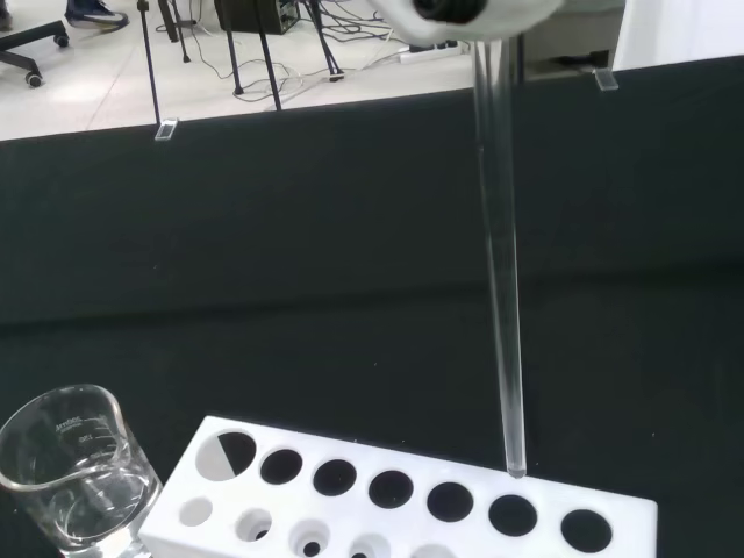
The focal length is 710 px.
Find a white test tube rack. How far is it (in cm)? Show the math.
Location: (384, 500)
Opposite edges: (165, 487), (579, 487)
Size in the image = 579 − 165 = 414 px
Real size ≈ 19.9 cm
Distance from the camera = focal length × real size / size in the image = 710 × 19.9 / 414 = 34.1 cm
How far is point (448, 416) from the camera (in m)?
0.476
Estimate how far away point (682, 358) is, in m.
0.491
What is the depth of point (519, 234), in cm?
61.2
